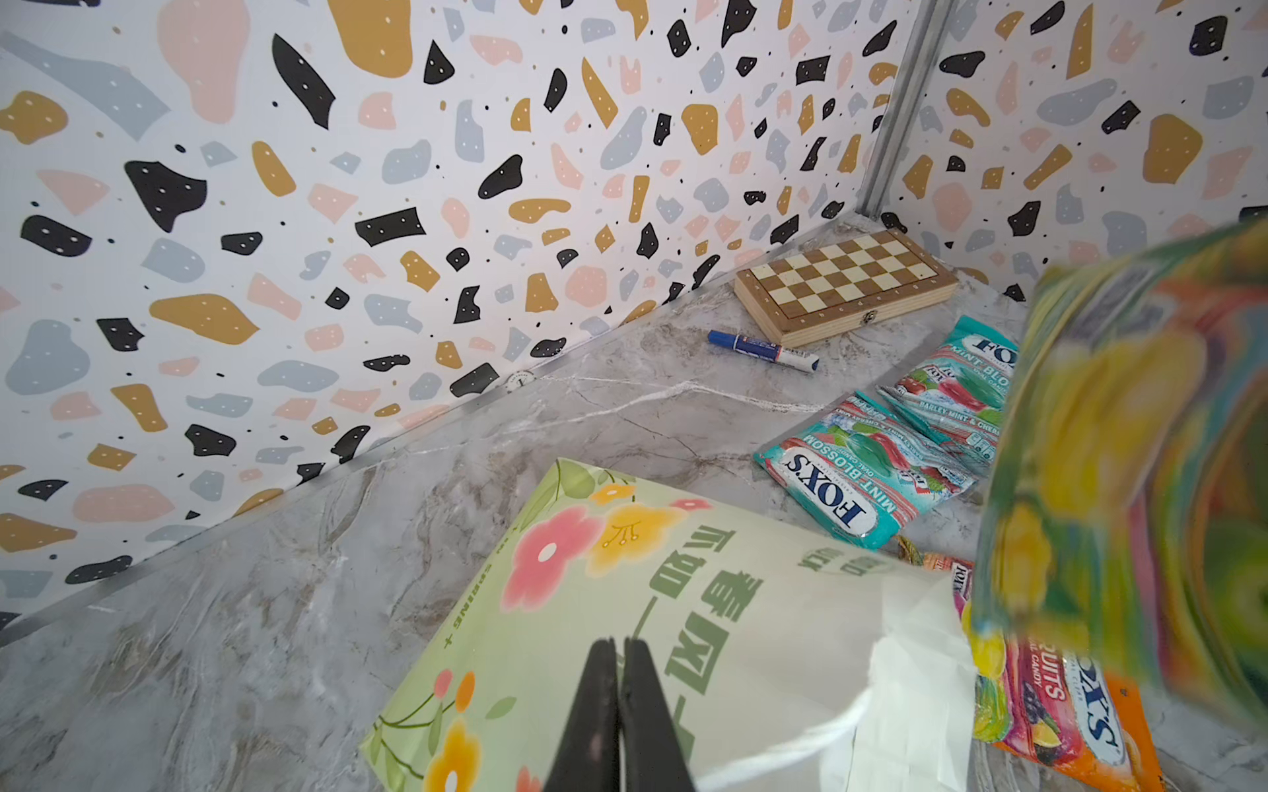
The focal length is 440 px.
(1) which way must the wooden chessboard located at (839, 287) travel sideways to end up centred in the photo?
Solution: left
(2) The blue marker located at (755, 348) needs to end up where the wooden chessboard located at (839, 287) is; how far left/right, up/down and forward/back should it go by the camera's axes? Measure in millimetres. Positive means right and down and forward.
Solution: (+113, -75, +28)
